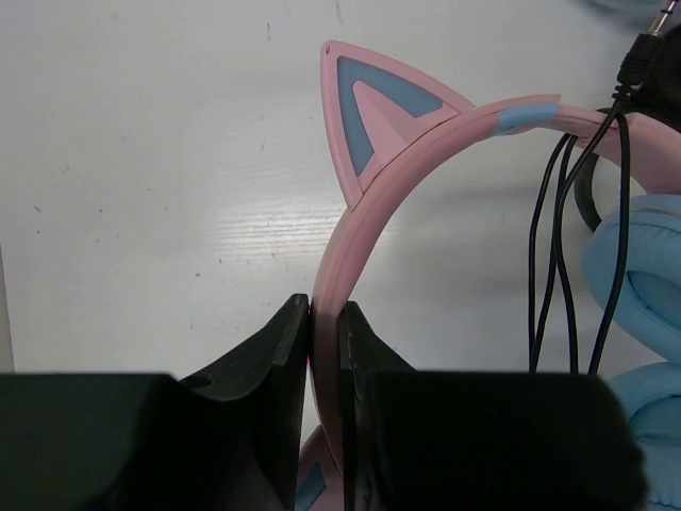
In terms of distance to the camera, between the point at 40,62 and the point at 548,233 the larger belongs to the point at 40,62.
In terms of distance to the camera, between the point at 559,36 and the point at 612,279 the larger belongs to the point at 559,36.
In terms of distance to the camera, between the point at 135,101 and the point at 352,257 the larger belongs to the point at 135,101.
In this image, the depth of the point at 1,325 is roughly 41.4 centimeters.
